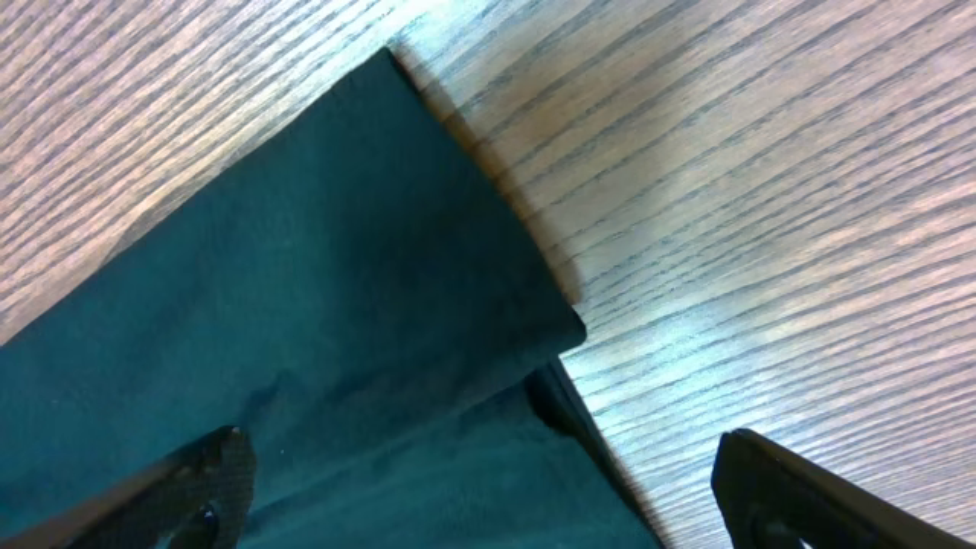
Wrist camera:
How far away along the pointing direction is the dark fabric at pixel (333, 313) from the gripper fingertips? In cm, please.
8.3 cm

Relative to my fingertips, how far to the side is the dark fabric? In cm, please.
5.4 cm to the left

